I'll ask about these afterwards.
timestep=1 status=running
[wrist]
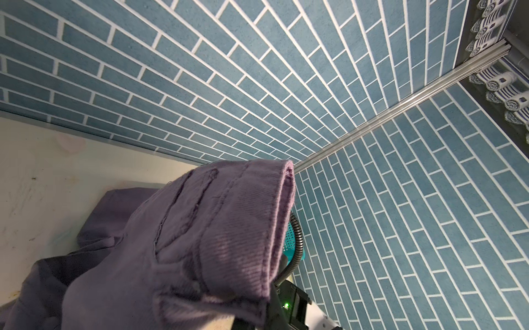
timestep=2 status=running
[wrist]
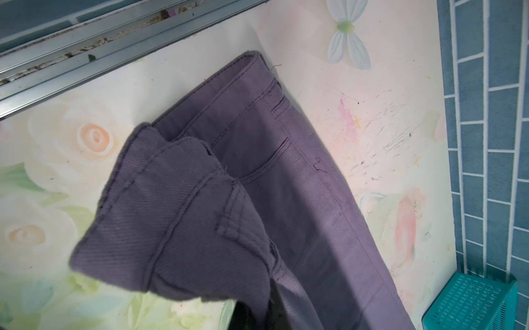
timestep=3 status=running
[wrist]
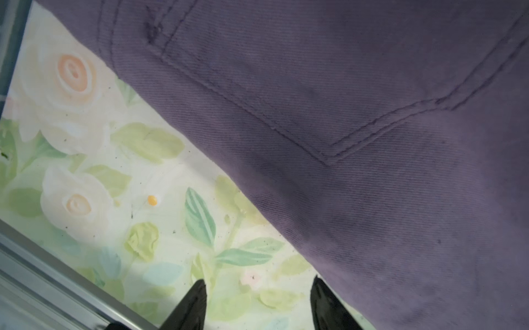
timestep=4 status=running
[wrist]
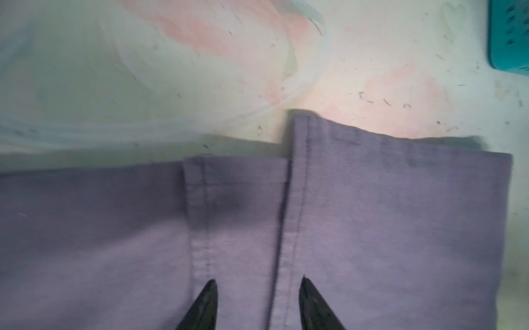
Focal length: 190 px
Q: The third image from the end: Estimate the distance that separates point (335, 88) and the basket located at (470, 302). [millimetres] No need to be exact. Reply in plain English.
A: ~679mm
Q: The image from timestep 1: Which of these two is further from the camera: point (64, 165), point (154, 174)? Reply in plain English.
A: Point (154, 174) is deeper.
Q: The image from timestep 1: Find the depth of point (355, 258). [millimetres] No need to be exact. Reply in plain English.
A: Looks like 767mm.
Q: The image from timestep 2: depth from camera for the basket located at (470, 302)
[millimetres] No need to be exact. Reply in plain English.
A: I'd estimate 505mm.
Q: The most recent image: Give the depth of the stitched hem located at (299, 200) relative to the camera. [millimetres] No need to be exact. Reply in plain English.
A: 161mm, roughly.
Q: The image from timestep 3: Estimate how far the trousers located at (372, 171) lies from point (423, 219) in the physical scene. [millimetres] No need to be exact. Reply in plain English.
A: I get 38mm.
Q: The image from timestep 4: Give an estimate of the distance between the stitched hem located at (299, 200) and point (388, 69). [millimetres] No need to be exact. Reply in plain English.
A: ~159mm
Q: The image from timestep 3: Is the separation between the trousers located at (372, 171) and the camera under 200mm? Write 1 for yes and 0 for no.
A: 1
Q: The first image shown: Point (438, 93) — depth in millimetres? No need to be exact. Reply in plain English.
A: 674mm, roughly.
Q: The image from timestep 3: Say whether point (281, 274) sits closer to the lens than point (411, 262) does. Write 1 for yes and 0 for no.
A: 0
